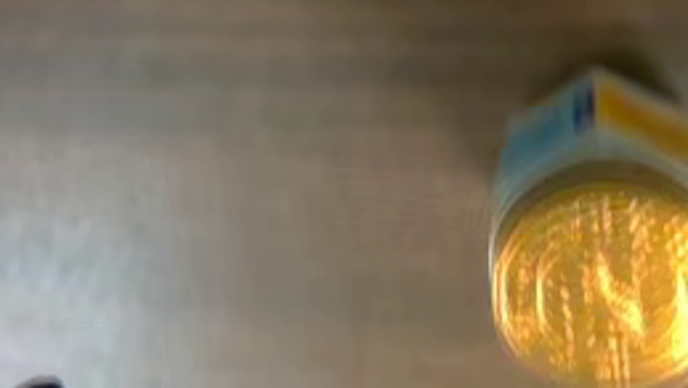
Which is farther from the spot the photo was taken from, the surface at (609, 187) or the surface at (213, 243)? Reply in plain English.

Probably the surface at (213, 243).

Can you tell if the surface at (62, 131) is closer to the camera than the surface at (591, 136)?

No.

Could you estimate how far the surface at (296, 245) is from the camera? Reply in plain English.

Roughly 20.9 cm from the viewpoint.

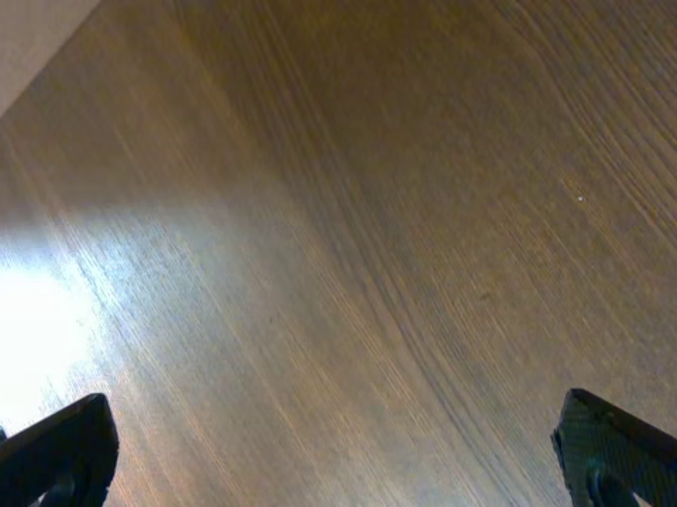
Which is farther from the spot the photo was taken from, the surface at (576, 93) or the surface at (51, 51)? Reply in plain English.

Probably the surface at (51, 51).

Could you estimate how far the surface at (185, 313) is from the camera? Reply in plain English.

Roughly 36.7 cm from the viewpoint.

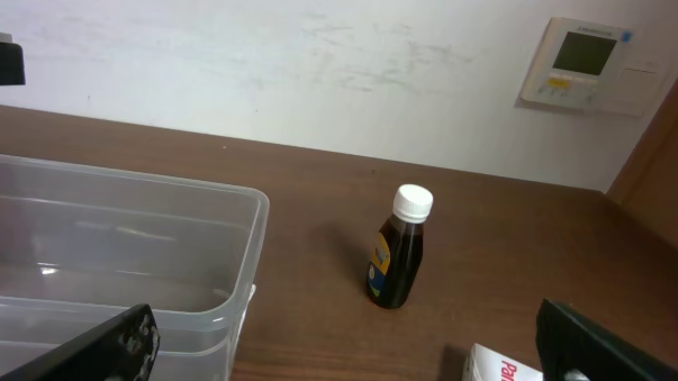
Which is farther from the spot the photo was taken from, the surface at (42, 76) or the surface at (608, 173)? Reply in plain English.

Probably the surface at (608, 173).

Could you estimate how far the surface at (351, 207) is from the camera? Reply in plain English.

Roughly 49.1 cm from the viewpoint.

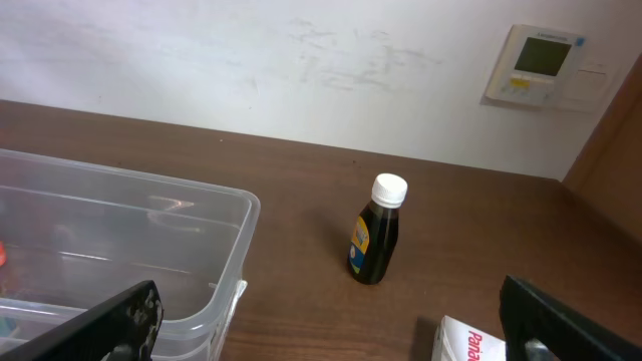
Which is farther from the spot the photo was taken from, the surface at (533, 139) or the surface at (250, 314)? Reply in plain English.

Probably the surface at (533, 139).

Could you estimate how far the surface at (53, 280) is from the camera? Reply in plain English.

Roughly 27.3 cm from the viewpoint.

